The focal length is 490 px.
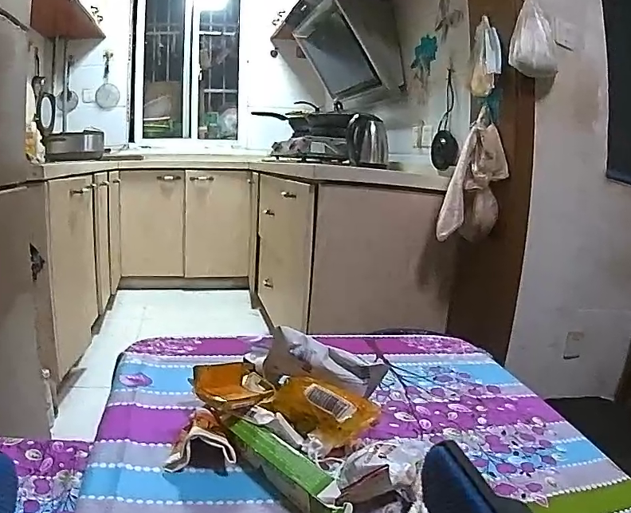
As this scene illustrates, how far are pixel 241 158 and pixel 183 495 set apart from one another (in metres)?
2.748

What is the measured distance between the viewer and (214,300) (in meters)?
2.761

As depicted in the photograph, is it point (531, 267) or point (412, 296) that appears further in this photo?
point (412, 296)

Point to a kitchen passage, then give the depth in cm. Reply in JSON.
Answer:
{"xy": [186, 301], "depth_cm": 268.1}

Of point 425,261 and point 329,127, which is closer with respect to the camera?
point 425,261

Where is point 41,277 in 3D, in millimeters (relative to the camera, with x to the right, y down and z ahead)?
(-825, 48, 1313)

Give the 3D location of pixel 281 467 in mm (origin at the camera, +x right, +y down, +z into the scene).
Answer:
(-26, 184, 401)

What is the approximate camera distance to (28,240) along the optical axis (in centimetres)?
93.0

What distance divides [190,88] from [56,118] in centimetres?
95.6

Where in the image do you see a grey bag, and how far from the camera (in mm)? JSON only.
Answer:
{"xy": [310, 353], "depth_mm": 518}

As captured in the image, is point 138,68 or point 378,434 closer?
point 378,434

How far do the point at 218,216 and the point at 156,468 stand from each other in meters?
2.594

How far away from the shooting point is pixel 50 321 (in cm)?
134.6

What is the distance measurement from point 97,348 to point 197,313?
669 millimetres

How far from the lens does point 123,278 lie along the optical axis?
287.4 cm

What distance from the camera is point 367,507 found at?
39.7 cm

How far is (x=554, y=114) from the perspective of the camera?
1.320 m

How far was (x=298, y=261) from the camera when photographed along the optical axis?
166.7 centimetres

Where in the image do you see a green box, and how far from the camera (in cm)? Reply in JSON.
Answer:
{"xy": [282, 469], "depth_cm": 39.9}

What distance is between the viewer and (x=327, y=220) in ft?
4.957
